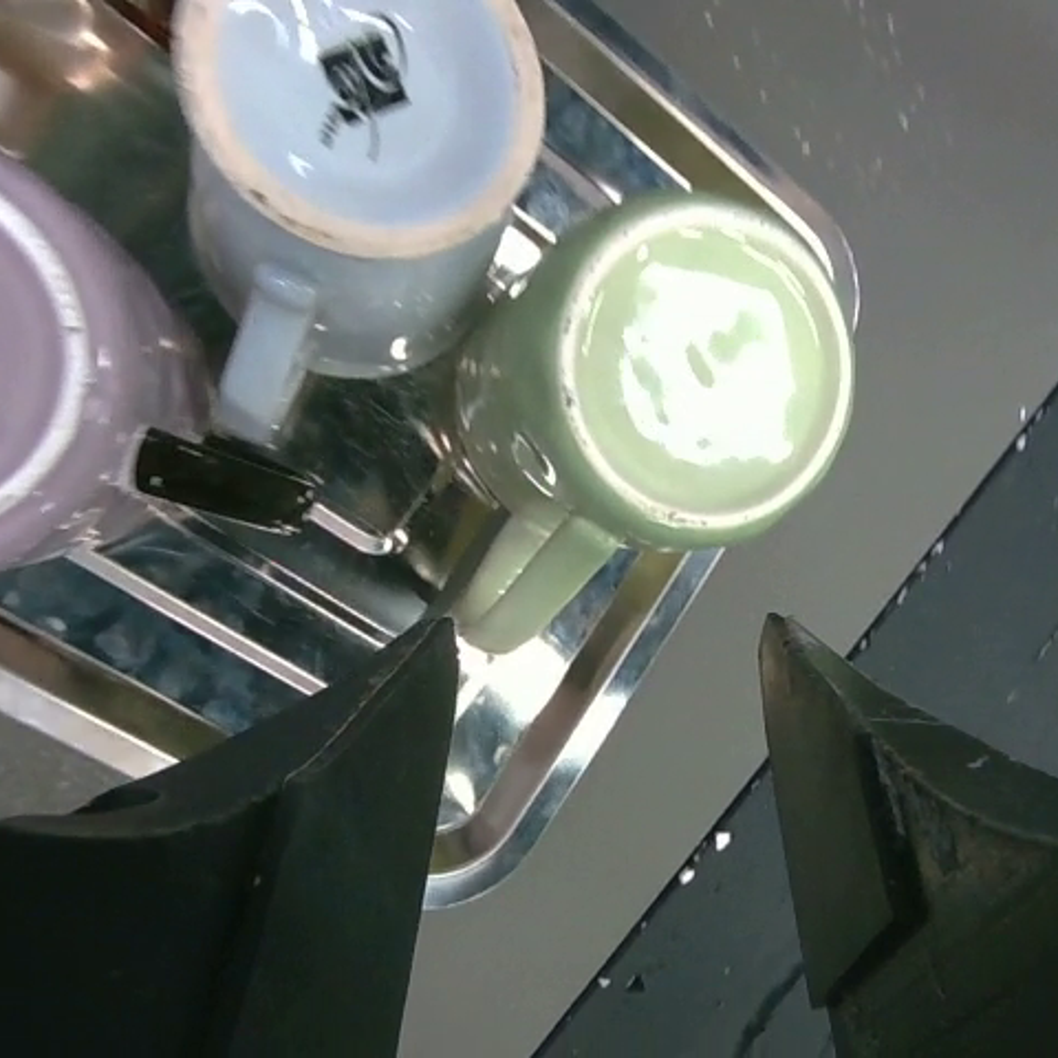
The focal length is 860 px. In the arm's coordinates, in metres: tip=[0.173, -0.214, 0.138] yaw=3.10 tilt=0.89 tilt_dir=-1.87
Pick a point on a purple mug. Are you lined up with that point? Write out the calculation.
Purple mug: at (42, 373)
Where the gripper would land if it went straight down: (527, 603)
Offset right in the picture ≈ -0.095 m
Offset up in the picture ≈ 0.048 m
Picture right, in the arm's axes = (cos(yaw), sin(yaw)) = (cos(3.10), sin(3.10)) = (-0.999, 0.042)
Picture up, in the arm's axes = (-sin(yaw), cos(yaw)) = (-0.042, -0.999)
Move = offset right × picture right + offset up × picture up = -0.095 × (-0.999, 0.042) + 0.048 × (-0.042, -0.999) = (0.093, -0.052) m
Target = tip + move = (0.173, -0.214) + (0.093, -0.052) = (0.266, -0.266) m
Distance to move = √(0.093² + (-0.052)²) = 0.107 m
Lined up (within 0.02 m)? 0.107 ≥ 0.02, so no
